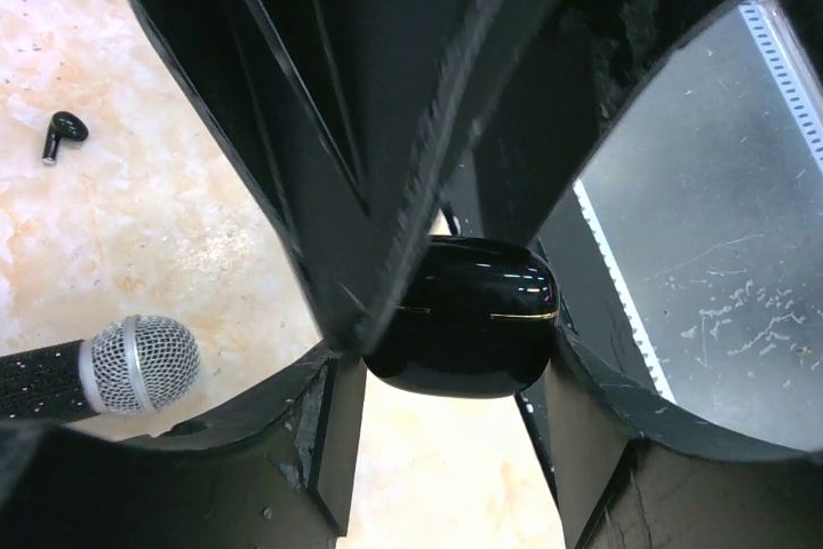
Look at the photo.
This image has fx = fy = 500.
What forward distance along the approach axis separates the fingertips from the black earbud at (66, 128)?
169 millimeters.

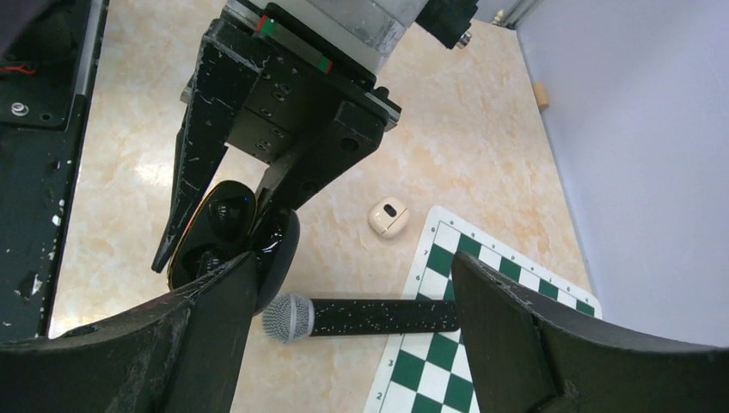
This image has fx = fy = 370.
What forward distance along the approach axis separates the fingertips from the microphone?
75 millimeters.

